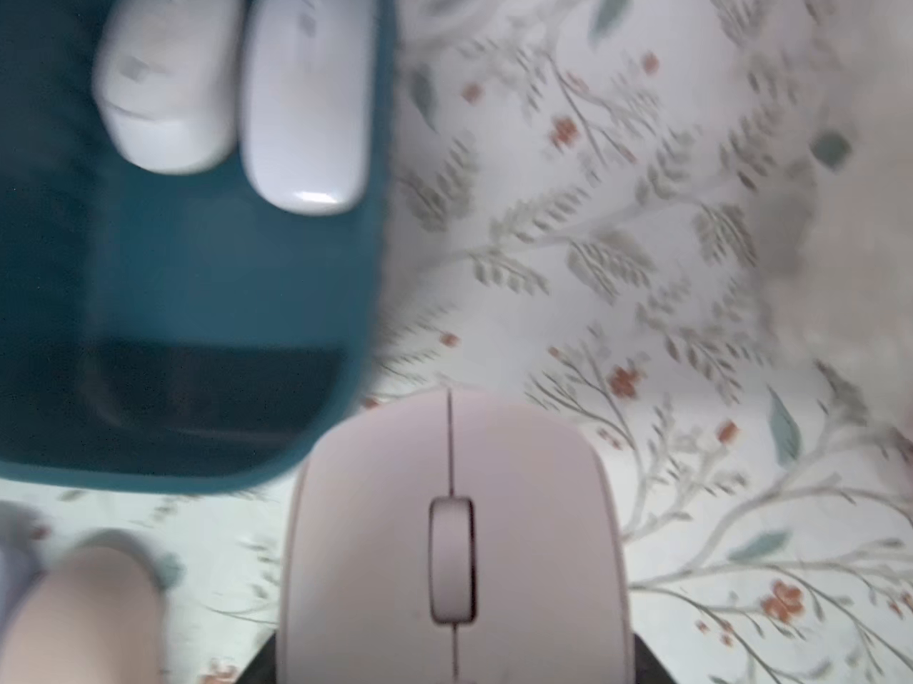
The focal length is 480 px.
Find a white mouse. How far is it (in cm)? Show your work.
Position in the image: (313, 16)
Edge pixels: (243, 85), (372, 95)
Apparent size = √((372 − 243)² + (95 − 85)²) = 129 px
True size ≈ 5.6 cm
Distance = focal length × true size ÷ apparent size = 480 × 5.6 ÷ 129 = 20.8 cm
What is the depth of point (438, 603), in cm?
8.3
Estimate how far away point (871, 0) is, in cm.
13.7
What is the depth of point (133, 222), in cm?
24.0
